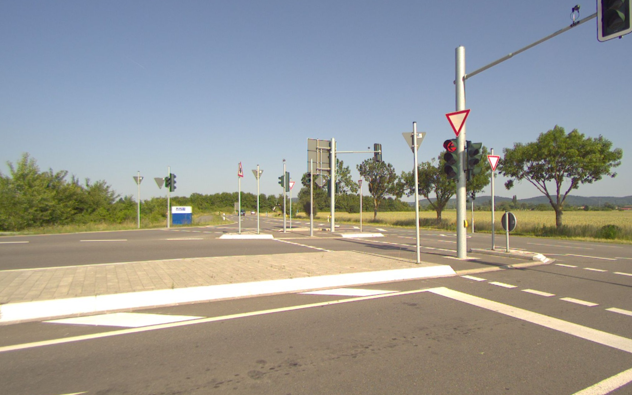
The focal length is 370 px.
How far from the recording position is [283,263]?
799cm

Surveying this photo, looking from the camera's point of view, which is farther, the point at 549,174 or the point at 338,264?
the point at 549,174

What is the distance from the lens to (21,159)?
28182 mm

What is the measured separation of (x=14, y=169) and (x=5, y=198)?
2278mm

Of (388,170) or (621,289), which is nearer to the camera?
(621,289)

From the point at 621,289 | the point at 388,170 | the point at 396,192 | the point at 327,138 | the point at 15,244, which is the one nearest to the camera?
the point at 621,289

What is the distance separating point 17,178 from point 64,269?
2677 cm

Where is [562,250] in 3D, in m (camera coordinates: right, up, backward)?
(8.71, -1.80, -13.02)

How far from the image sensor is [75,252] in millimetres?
10071

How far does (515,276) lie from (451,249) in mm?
4733

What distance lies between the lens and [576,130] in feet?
103

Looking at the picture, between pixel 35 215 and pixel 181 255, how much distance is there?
82.7ft

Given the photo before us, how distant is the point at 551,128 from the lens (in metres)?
32.0

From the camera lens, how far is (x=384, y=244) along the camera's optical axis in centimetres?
1421

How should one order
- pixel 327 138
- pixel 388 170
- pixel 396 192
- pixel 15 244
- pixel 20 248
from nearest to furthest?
pixel 20 248 < pixel 15 244 < pixel 327 138 < pixel 396 192 < pixel 388 170

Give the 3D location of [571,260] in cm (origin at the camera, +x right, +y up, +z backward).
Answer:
(712, -169, -1028)

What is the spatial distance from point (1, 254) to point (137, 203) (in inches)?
1581

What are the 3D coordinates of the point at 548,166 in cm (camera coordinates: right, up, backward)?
(2309, 296, -3666)

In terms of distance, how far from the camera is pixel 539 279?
7422 millimetres

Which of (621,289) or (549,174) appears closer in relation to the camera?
(621,289)

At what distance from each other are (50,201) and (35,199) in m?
2.89

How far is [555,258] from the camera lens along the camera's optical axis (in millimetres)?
10486

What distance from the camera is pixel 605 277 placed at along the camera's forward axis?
25.1 feet
